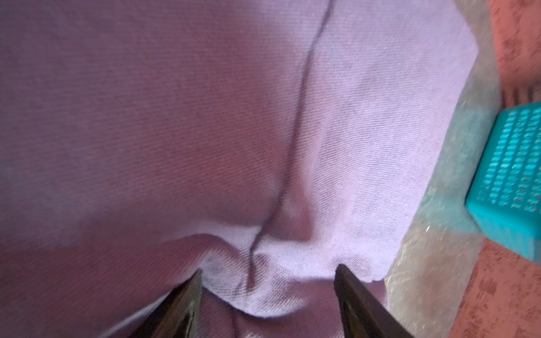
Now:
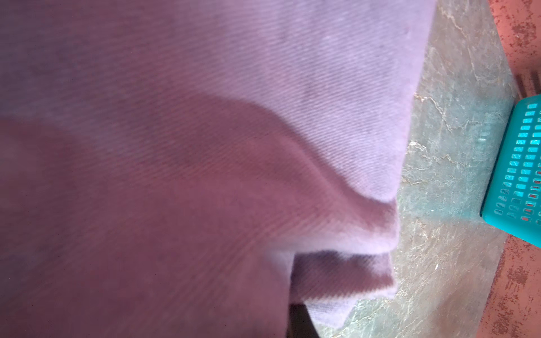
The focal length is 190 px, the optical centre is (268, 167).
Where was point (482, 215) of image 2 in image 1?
[466, 203]
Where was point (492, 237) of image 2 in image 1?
[470, 236]
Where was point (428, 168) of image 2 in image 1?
hidden
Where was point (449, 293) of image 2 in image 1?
[433, 267]
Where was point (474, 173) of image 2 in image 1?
[465, 156]
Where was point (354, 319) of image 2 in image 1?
hidden
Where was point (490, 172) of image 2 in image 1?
[475, 165]
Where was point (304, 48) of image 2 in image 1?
out of view
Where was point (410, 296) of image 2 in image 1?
[406, 243]
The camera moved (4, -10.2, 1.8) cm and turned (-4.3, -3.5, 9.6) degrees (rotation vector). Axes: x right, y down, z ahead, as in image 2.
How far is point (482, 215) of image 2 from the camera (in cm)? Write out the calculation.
Same point in image 1: (466, 203)
Lens distortion: small
Corrected for the turn = (466, 203) rotated by (4.3, 3.5, -9.6) degrees = (493, 154)
Shift in y = 154 − 215 = -61 px
Pixels from centre = 154 − 167 = -13 px
Depth = (focal length × move down − pixels from centre × move ahead) ÷ shift = (190 × (-10.2) − (-13) × 1.8) ÷ (-61) = (-1938 − (-23.4)) ÷ (-61) = -1914.6 ÷ (-61) = 31.4 cm
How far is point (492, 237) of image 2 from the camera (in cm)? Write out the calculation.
Same point in image 1: (470, 236)
Lens distortion: small
Corrected for the turn = (470, 236) rotated by (4.3, 3.5, -9.6) degrees = (501, 188)
Shift in y = 188 − 237 = -49 px
Pixels from centre = 188 − 167 = 21 px
Depth = (focal length × move down − pixels from centre × move ahead) ÷ shift = (190 × (-10.2) − 21 × 1.8) ÷ (-49) = (-1938 − 37.8) ÷ (-49) = -1975.8 ÷ (-49) = 40.3 cm
